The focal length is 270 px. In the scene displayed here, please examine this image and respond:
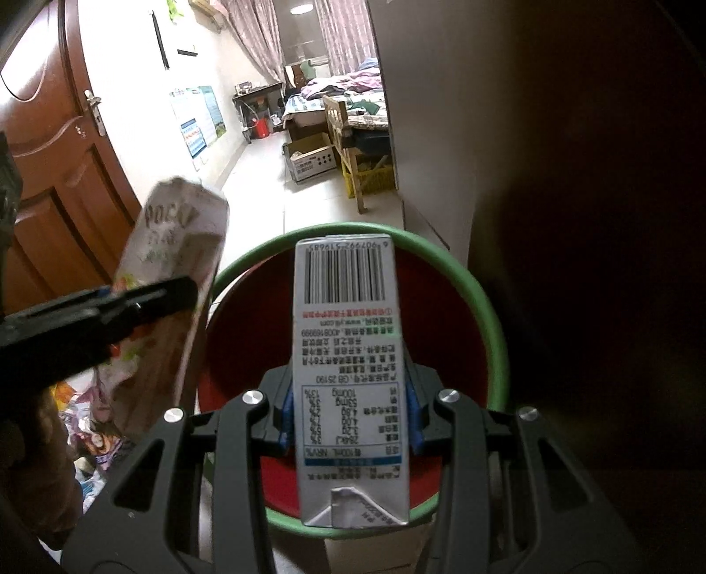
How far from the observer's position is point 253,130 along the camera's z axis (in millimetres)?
3075

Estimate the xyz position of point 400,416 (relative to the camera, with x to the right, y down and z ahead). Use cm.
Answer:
(1.6, 4.3, 7.6)

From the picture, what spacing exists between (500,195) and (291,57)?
13.239 feet

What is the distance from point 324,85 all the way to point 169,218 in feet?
6.627

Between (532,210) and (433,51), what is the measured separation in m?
0.341

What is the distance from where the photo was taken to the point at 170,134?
1.248 m

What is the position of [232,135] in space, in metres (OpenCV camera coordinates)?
(-1.304, -1.601, 2.542)

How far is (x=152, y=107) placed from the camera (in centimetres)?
103.1

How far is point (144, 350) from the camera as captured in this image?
0.108m

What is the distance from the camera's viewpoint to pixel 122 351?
0.100 metres

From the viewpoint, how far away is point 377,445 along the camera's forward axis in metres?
0.072

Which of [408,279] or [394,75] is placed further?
[394,75]

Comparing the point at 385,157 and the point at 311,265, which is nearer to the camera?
the point at 311,265

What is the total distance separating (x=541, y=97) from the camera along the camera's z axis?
0.261 ft

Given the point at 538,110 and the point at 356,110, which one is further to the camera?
the point at 356,110

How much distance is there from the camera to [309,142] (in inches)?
62.91

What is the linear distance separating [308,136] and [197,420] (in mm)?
1830

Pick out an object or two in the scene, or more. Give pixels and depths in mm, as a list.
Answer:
- milk carton (349,353): 85 mm
- green-rimmed bin (490,318): 149 mm
